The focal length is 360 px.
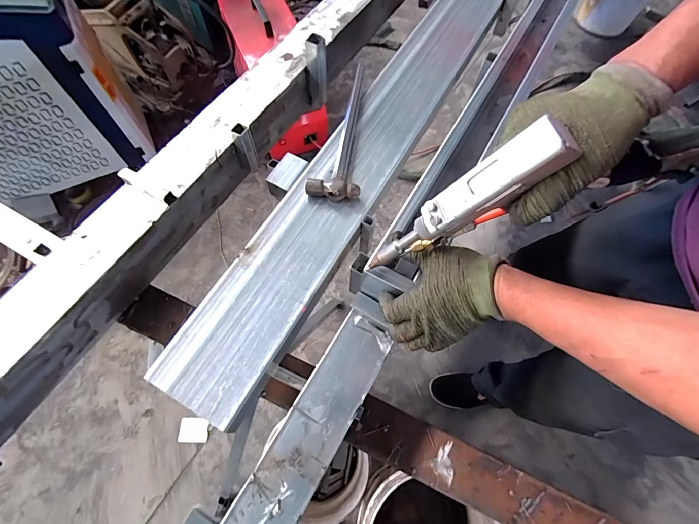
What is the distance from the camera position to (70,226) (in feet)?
4.319

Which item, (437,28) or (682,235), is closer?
(682,235)

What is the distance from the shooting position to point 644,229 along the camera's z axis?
50.0cm

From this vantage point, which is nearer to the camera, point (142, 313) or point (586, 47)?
point (142, 313)

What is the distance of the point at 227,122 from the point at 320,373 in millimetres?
493

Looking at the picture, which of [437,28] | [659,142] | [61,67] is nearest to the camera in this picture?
[659,142]

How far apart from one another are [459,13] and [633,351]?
2.983 ft

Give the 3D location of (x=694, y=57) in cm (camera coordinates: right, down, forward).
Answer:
(26.5, -15.7, 27.3)

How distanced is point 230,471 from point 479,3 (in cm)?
142.7

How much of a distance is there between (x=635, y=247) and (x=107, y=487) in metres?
1.396

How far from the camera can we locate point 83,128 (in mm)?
1177

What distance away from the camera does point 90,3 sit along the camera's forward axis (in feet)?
4.457

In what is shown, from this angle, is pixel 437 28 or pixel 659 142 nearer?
pixel 659 142

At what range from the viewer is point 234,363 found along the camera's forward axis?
51.6cm

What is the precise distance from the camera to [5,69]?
3.095ft

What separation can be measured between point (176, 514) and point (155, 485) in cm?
10.0

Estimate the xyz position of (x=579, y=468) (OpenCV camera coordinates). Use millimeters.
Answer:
(719, 646, 1115)

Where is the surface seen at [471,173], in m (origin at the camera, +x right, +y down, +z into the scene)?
(0.108, -0.079, 0.314)

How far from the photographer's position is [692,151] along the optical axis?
1.142ft

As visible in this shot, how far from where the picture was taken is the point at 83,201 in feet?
4.457

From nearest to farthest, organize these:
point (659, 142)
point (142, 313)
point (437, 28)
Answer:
1. point (659, 142)
2. point (142, 313)
3. point (437, 28)

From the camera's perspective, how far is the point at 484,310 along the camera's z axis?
407mm

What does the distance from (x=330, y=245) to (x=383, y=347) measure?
0.195 meters
